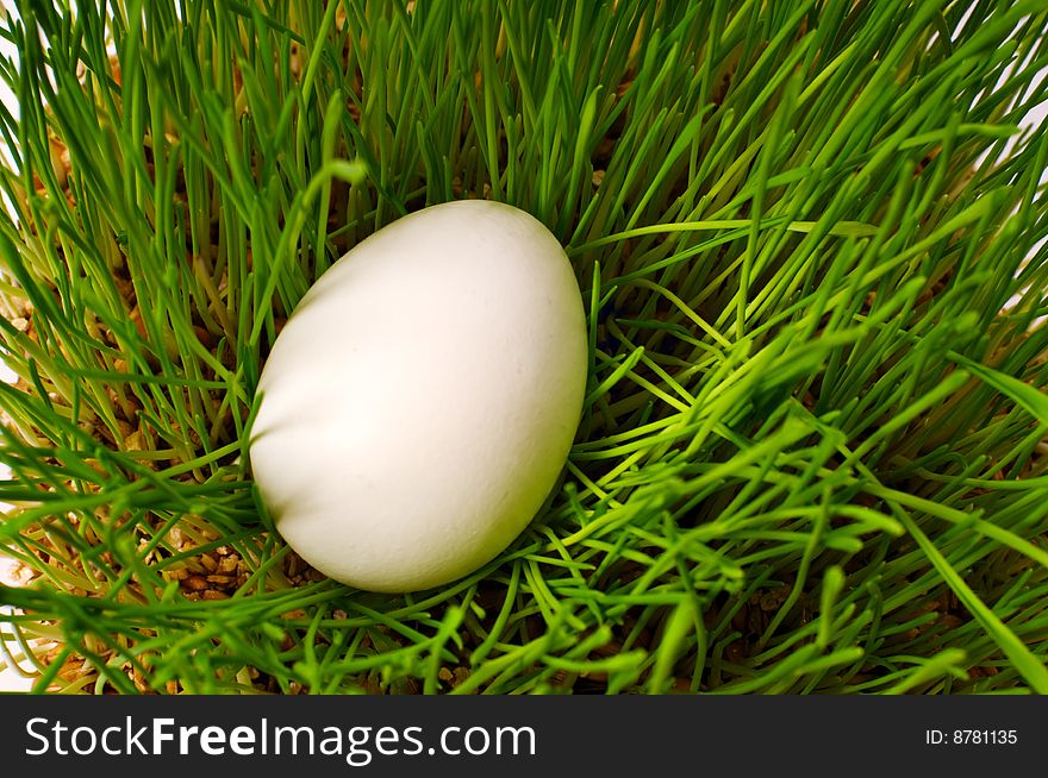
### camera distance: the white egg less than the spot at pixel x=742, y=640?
yes

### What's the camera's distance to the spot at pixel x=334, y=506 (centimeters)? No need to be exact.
around 17 cm

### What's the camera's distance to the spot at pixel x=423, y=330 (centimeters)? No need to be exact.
around 17 cm

